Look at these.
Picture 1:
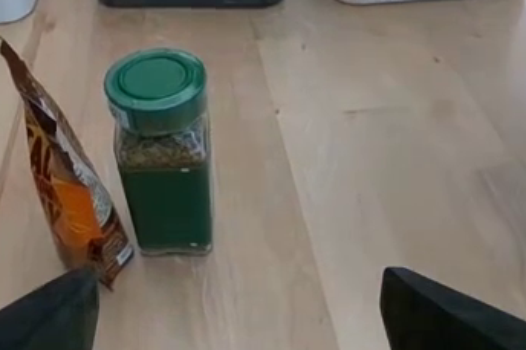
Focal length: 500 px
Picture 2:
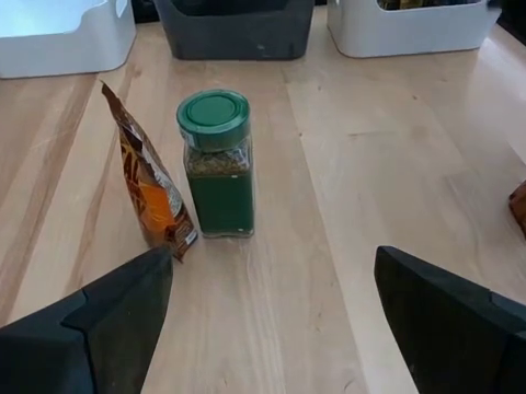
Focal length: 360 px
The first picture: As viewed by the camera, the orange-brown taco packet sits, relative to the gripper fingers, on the left.
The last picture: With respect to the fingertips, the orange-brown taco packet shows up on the left side of the frame.
